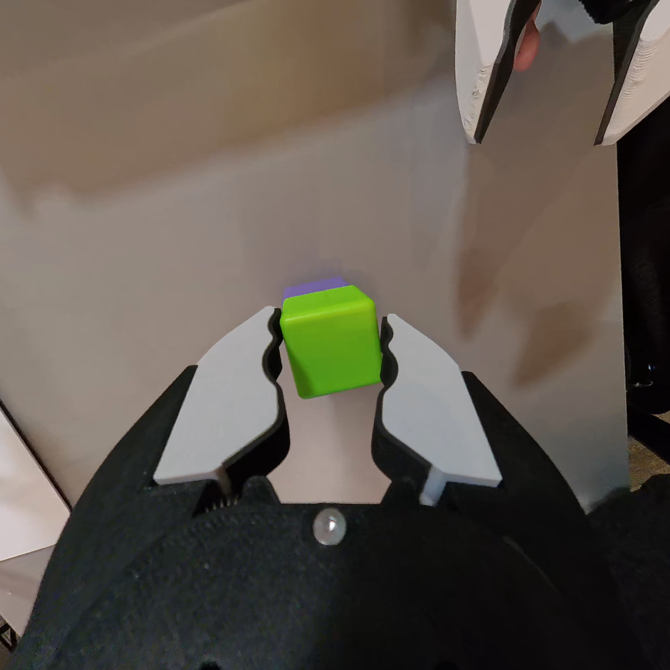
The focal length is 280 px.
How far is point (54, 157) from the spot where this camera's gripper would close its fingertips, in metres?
0.196

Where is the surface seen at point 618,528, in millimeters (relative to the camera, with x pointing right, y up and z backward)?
(248, -169, -246)

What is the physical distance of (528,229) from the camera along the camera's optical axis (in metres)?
0.203

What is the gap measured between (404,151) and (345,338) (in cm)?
14.3

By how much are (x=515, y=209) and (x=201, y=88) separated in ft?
0.712

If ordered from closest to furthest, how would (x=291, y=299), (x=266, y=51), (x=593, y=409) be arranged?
(x=291, y=299), (x=266, y=51), (x=593, y=409)

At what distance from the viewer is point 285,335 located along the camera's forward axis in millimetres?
119

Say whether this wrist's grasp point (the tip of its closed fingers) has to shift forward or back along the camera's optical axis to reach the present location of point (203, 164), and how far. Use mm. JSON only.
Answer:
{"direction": "forward", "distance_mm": 33}

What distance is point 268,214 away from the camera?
0.187 meters

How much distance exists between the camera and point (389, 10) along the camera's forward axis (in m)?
0.165

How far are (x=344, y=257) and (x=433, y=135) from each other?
9.6 cm

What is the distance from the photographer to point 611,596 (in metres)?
0.045

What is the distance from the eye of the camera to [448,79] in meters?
0.176

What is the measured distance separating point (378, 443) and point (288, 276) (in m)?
0.149

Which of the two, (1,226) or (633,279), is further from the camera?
(633,279)

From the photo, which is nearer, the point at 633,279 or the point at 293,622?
the point at 293,622

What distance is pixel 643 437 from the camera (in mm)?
347

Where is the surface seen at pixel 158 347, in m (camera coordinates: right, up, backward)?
(-0.128, -0.009, -0.203)

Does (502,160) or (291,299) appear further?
(502,160)

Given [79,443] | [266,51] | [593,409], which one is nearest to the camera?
[266,51]

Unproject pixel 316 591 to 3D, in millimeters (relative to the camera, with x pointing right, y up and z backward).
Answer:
(-3, -39, -43)

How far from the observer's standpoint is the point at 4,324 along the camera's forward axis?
191mm

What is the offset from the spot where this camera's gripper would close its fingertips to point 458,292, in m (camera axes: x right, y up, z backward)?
(0.093, 0.022, -0.066)

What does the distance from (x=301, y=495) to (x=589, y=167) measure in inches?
13.02

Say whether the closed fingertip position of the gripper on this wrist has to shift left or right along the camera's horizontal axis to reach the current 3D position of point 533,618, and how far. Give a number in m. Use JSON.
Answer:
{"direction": "right", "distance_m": 0.030}

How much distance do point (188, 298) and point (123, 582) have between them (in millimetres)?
180

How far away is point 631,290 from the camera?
25.3 centimetres
